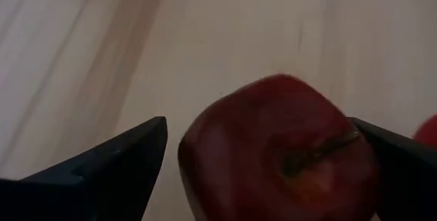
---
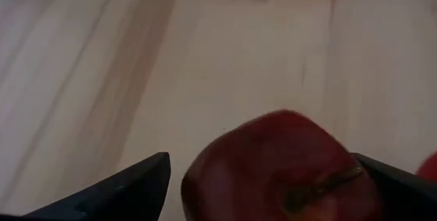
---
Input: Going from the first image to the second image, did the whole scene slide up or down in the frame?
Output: down
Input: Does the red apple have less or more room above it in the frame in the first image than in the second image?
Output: less
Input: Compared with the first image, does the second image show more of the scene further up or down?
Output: up
